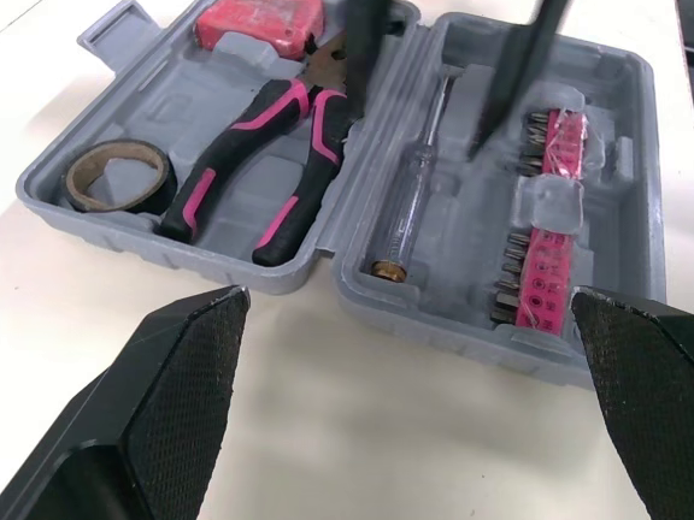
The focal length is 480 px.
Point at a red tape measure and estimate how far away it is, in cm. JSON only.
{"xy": [264, 13], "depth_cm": 25.2}
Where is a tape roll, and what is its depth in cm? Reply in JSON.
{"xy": [117, 176], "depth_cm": 19.7}
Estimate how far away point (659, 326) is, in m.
0.07
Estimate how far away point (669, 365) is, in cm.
7.1
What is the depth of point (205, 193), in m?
0.19
